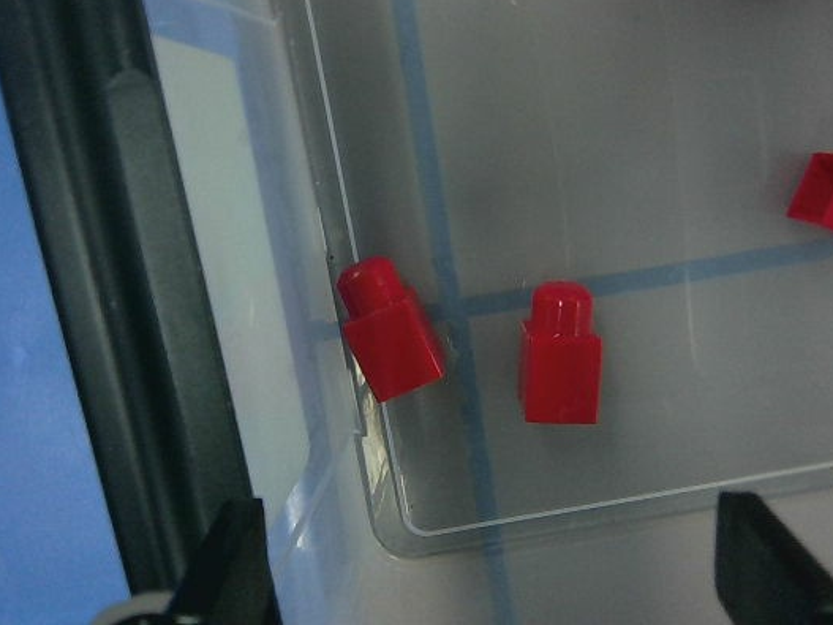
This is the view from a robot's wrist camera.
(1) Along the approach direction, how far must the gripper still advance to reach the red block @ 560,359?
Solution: Approximately 14.6 cm.
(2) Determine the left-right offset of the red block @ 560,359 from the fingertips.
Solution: It's 4.1 cm to the right.
